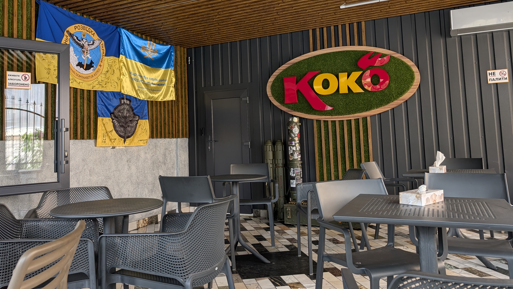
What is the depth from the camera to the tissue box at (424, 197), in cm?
200.3
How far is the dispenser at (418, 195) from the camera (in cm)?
200.4
